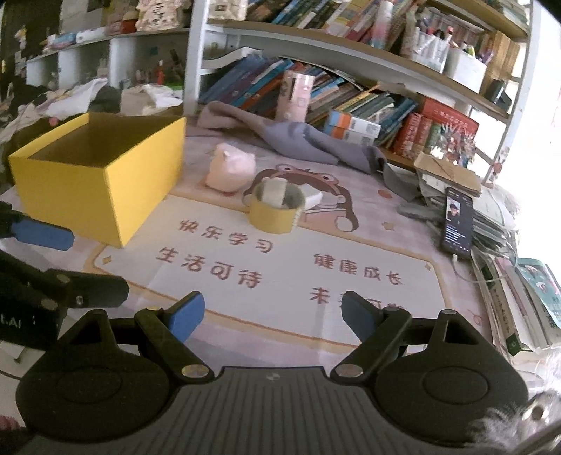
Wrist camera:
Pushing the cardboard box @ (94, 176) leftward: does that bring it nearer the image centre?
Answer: No
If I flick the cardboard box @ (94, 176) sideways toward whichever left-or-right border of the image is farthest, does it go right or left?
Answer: Right
